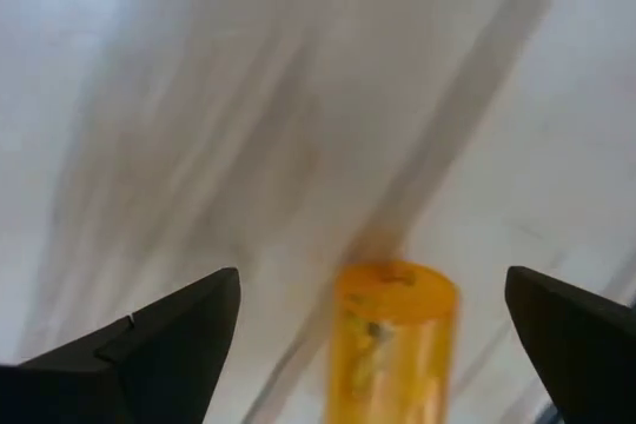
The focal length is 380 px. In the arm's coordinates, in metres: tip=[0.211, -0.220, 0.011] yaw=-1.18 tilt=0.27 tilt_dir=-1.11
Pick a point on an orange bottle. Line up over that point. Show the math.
Orange bottle: at (395, 298)
Spot straight below the gripper: (347, 238)
Offset right in the picture ~ 0.009 m
Offset up in the picture ~ -0.012 m
Picture right, in the arm's axes = (cos(yaw), sin(yaw)) = (cos(-1.18), sin(-1.18)) = (0.381, -0.925)
Picture up, in the arm's axes = (-sin(yaw), cos(yaw)) = (0.925, 0.381)
Move = offset right * picture right + offset up * picture up = 0.009 * (0.381, -0.925) + (-0.012) * (0.925, 0.381) = (-0.008, -0.013) m
Goal = tip + move = (0.211, -0.220) + (-0.008, -0.013) = (0.203, -0.233) m
Length of the move = sqrt((-0.008)**2 + (-0.013)**2) = 0.015 m
Lined up already (within 0.02 m)? 0.015 < 0.02, so yes
